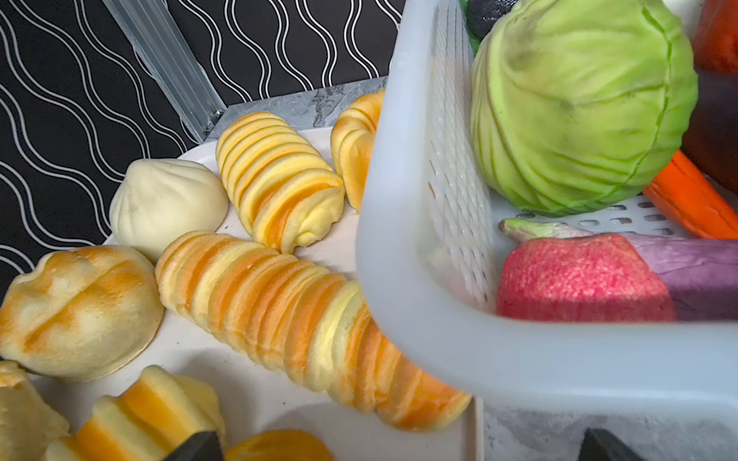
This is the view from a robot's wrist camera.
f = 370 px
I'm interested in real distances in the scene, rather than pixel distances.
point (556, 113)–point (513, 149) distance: 23 mm.
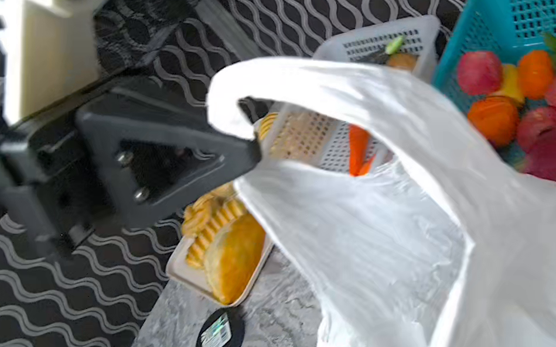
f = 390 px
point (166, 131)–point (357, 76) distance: 94 mm.
